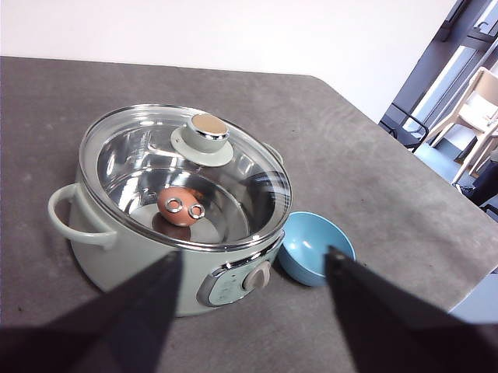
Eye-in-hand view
If the end effector travels 500mm straight along where it's pointed, does it stop short of the lid near (139, 147)? Write 1 for yes and 0 for no.
0
For the egg near (180, 206), what's the left/right correction for the gripper? Roughly is fine. Reply in plain English.
Close to 90mm left.
how far ahead of the gripper tips is the egg near (180, 206) along its axis
Roughly is fine. Reply in plain English.
278mm more.
